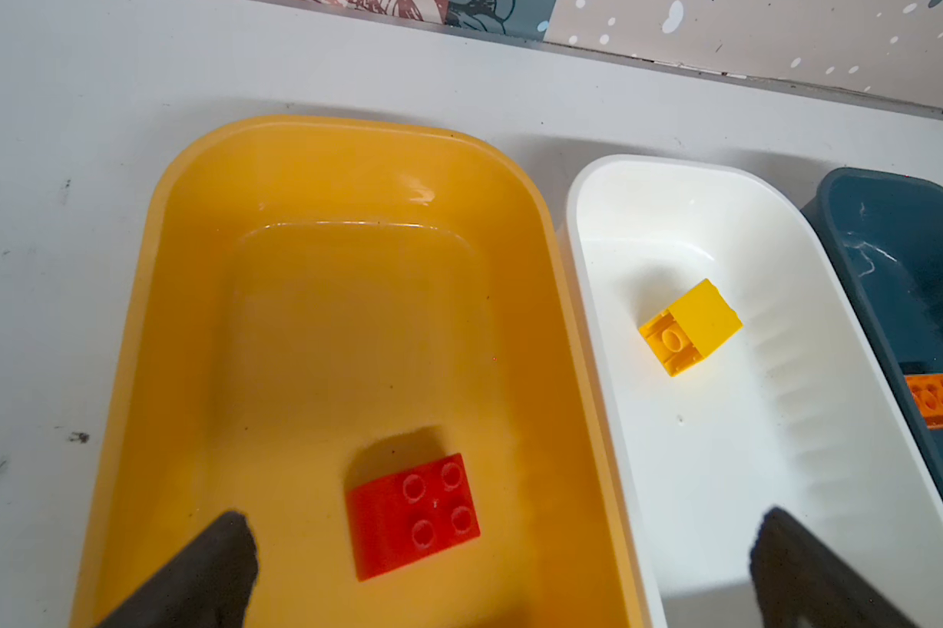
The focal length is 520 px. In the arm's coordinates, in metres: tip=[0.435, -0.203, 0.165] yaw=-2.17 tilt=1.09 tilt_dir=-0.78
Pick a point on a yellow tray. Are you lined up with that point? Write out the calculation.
Yellow tray: at (352, 335)
Where the gripper would land if it went straight down: (391, 572)
Offset right in the picture ≈ -0.028 m
Offset up in the picture ≈ 0.092 m
Picture right, in the arm's axes = (cos(yaw), sin(yaw)) = (cos(-2.17), sin(-2.17)) = (-0.564, -0.826)
Picture up, in the arm's axes = (-sin(yaw), cos(yaw)) = (0.826, -0.564)
Move = offset right · picture right + offset up · picture up = -0.028 · (-0.564, -0.826) + 0.092 · (0.826, -0.564) = (0.092, -0.029) m
New position = tip + move = (0.435, -0.203) + (0.092, -0.029) = (0.527, -0.232) m
Length of the move = √(0.092² + (-0.029)²) = 0.096 m
Lined up (within 0.02 m)? 0.096 ≥ 0.02, so no
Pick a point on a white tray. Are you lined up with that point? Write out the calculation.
White tray: at (776, 425)
Where the gripper would land if it went straight down: (391, 572)
Offset right in the picture ≈ 0.217 m
Offset up in the picture ≈ 0.071 m
Picture right, in the arm's axes = (cos(yaw), sin(yaw)) = (cos(-2.17), sin(-2.17)) = (-0.564, -0.826)
Picture up, in the arm's axes = (-sin(yaw), cos(yaw)) = (0.826, -0.564)
Move = offset right · picture right + offset up · picture up = 0.217 · (-0.564, -0.826) + 0.071 · (0.826, -0.564) = (-0.064, -0.219) m
New position = tip + move = (0.435, -0.203) + (-0.064, -0.219) = (0.371, -0.422) m
Length of the move = √((-0.064)² + (-0.219)²) = 0.228 m
Lined up (within 0.02 m)? 0.228 ≥ 0.02, so no
